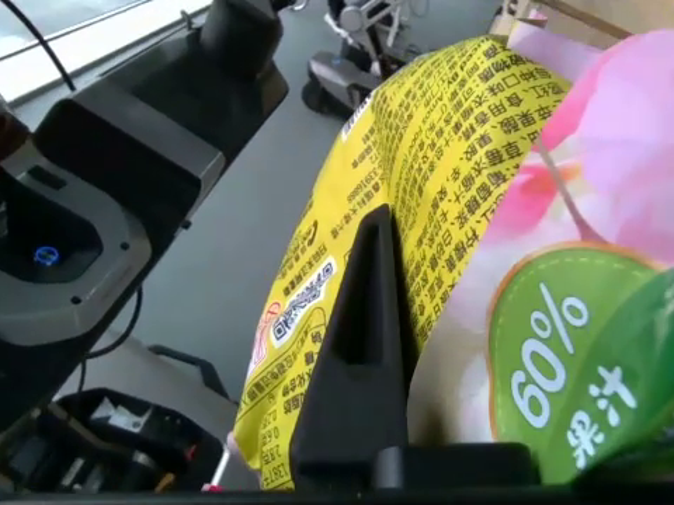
The spot at pixel (172, 278) appears at a camera distance of 1.43 meters.
From the viewpoint of this photo, the spot at pixel (48, 176) is 0.39 meters away.
Comparing the spot at pixel (322, 121) and the spot at pixel (106, 206), the more distant object is the spot at pixel (322, 121).
The spot at pixel (202, 219) sits 1.60 meters from the camera.
Of the spot at pixel (229, 241) and the spot at pixel (134, 204), the one sitting further away is the spot at pixel (229, 241).
distance from the spot at pixel (322, 121) to the spot at pixel (202, 219) is roughly 0.87 meters
